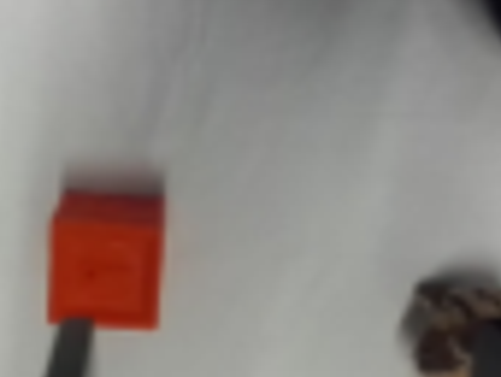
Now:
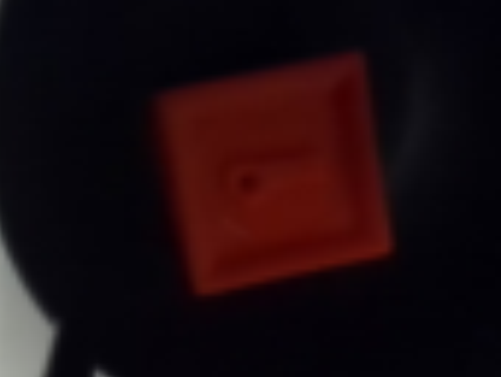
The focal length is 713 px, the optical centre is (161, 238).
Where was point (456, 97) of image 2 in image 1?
out of view
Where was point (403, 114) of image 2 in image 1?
out of view
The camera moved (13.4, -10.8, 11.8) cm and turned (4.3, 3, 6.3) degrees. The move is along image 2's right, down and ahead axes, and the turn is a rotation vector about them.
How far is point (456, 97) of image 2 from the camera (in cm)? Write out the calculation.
Match in image 1: out of view, so can't triangulate
Depth ≈ 23.0 cm
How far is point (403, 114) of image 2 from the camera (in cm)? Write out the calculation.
Match in image 1: out of view, so can't triangulate
Depth ≈ 23.5 cm
